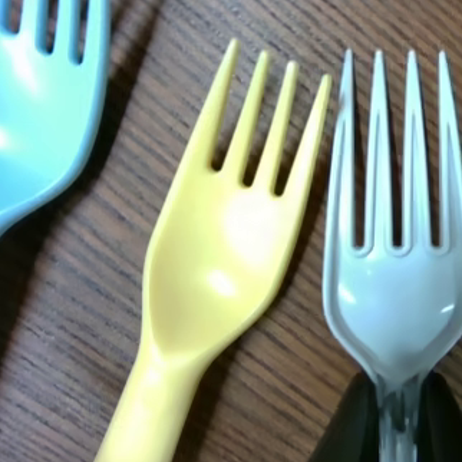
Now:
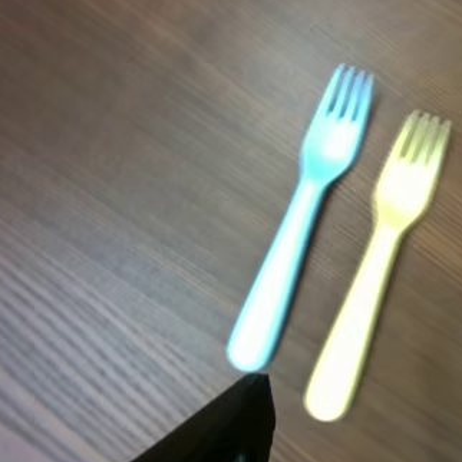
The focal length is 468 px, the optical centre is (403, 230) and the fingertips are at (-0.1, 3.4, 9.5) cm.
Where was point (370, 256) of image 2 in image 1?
[122, 426]
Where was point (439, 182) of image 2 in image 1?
[310, 233]
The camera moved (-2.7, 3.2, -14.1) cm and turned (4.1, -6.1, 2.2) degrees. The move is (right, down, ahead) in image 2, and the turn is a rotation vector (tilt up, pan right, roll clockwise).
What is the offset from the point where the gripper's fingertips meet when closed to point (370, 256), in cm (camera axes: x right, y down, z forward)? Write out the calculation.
In image 1: (122, 426)
Lens distortion: small
Corrected for the turn = (122, 426) rotated by (-4.1, 6.1, -2.2) degrees = (186, 464)
Parallax in y = 464 - 256 = 208 px
Pixels from centre = 464 - 230 = 234 px
Depth = (focal length · move down - pixels from centre · move ahead) / parallax = (468 · 3.2 - 234 · (-14.1)) / 208 = (1497.6 - (-3299.4)) / 208 = 4797 / 208 = 23.1 cm
Right of the camera = (x - centre x) · depth / focal length = (370 - 403) · 23.1 / 468 = -1.6 cm
Down from the camera = (y - centre y) · depth / focal length = (256 - 230) · 23.1 / 468 = 1.3 cm
From the fingertips = (right, down, depth) - fingertips = (-1.6, 1.3, 23.1) - (-0.1, 3.4, 9.5) = (-1.5, -2.1, 13.6) cm
Between the fingers? no
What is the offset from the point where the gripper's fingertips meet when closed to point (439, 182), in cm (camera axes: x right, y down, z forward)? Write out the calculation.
In image 1: (310, 233)
Lens distortion: small
Corrected for the turn = (310, 233) rotated by (-4.1, 6.1, -2.2) degrees = (362, 269)
Parallax in y = 269 - 182 = 87 px
Pixels from centre = 269 - 230 = 39 px
Depth = (focal length · move down - pixels from centre · move ahead) / parallax = (468 · 3.2 - 39 · (-14.1)) / 87 = (1497.6 - (-549.9)) / 87 = 2047.5 / 87 = 23.5 cm
Right of the camera = (x - centre x) · depth / focal length = (439 - 403) · 23.5 / 468 = 1.8 cm
Down from the camera = (y - centre y) · depth / focal length = (182 - 230) · 23.5 / 468 = -2.4 cm
From the fingertips = (right, down, depth) - fingertips = (1.8, -2.4, 23.5) - (-0.1, 3.4, 9.5) = (1.9, -5.8, 14.0) cm
Between the fingers? no
